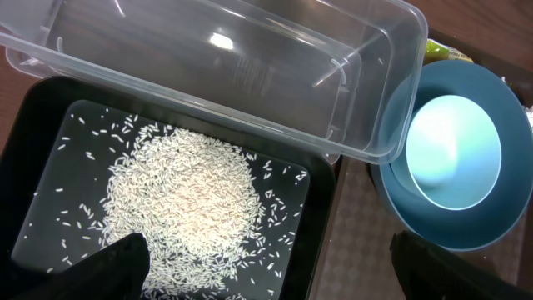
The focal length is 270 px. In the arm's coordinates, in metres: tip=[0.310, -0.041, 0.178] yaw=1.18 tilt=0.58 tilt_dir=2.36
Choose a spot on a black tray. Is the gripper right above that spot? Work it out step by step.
Black tray: at (54, 94)
Spot straight below the gripper: (223, 197)
Gap right in the picture ≈ -0.149 m
Gap up in the picture ≈ 0.092 m
Picture right, in the arm's axes = (cos(yaw), sin(yaw)) = (cos(1.18), sin(1.18)) = (0.381, 0.925)
Picture up, in the arm's axes = (-sin(yaw), cos(yaw)) = (-0.925, 0.381)
Move = gap right · picture right + gap up · picture up = -0.149 · (0.381, 0.925) + 0.092 · (-0.925, 0.381) = (-0.142, -0.103) m
New position = tip + move = (0.310, -0.041) + (-0.142, -0.103) = (0.168, -0.144) m
Length of the move = √((-0.142)² + (-0.103)²) = 0.175 m
Lined up (within 0.02 m)? 0.175 ≥ 0.02, so no
